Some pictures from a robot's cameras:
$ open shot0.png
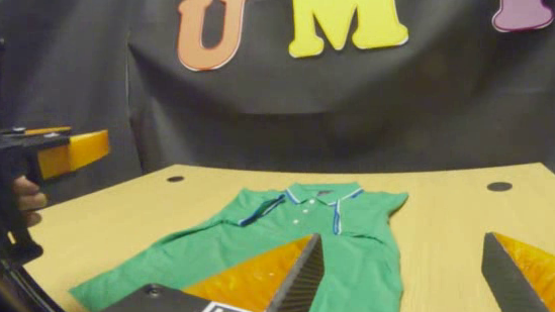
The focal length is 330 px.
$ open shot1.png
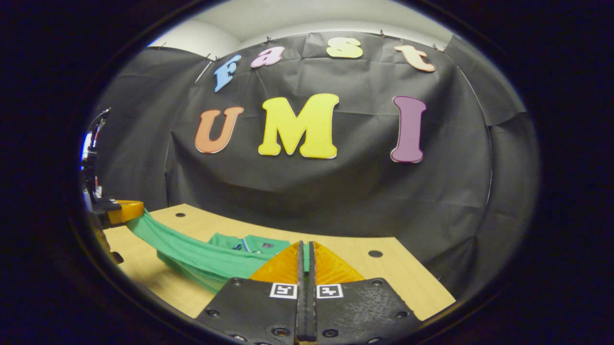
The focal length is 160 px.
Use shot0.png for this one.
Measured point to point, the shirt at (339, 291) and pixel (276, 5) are 85.1cm apart.
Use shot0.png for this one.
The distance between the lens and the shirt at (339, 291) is 38.1cm.
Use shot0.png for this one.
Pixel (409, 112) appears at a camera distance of 74.5cm.
